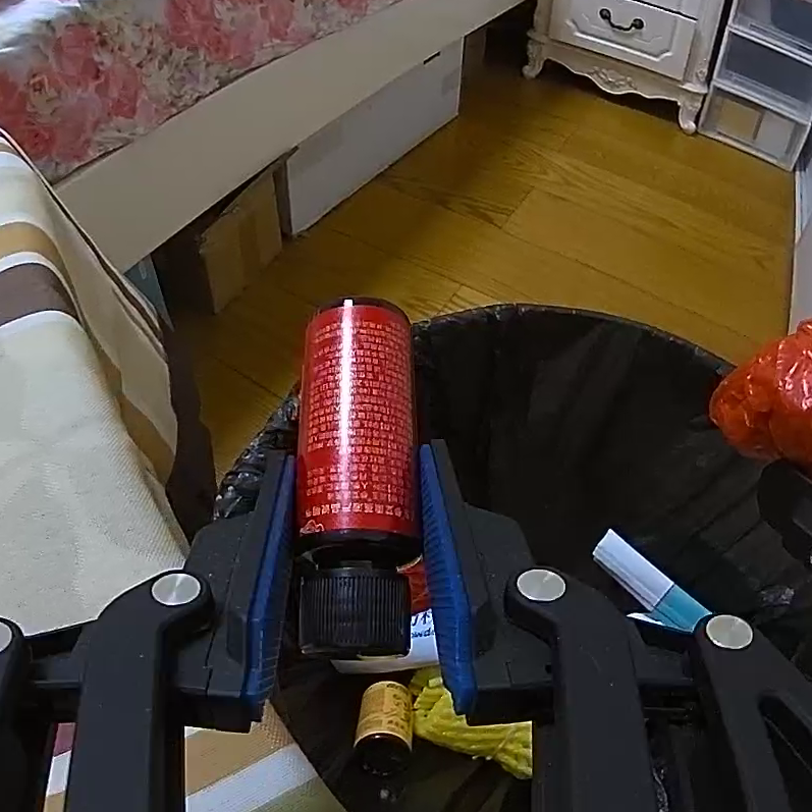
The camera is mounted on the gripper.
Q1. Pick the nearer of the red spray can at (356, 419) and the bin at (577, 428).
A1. the red spray can

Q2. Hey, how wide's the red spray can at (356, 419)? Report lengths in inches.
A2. around 0.8 in

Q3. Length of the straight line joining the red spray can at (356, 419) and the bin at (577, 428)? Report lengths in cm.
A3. around 21.5 cm

